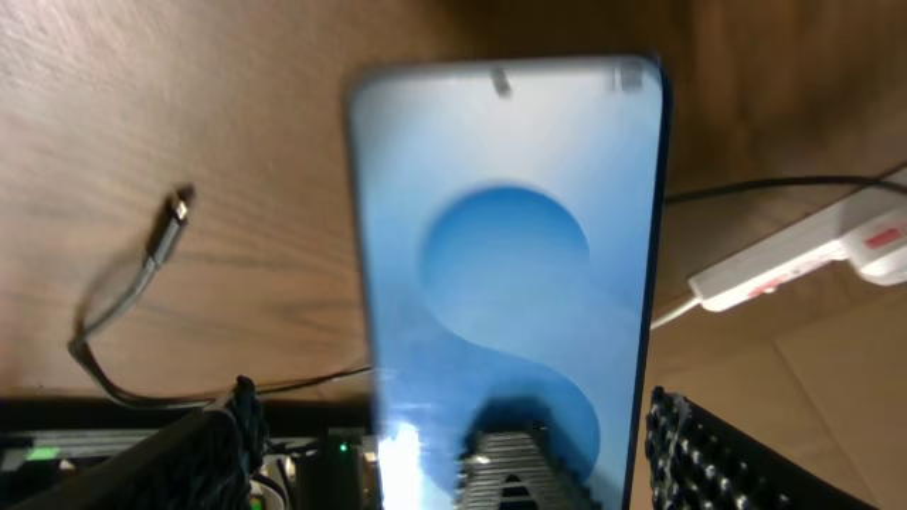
In order to be centred horizontally, the white adapter would have to be shifted to the left.
The phone, when compared with the white adapter in the photo, sits on the left.
the white adapter is the destination; in depth from the camera, the phone goes farther
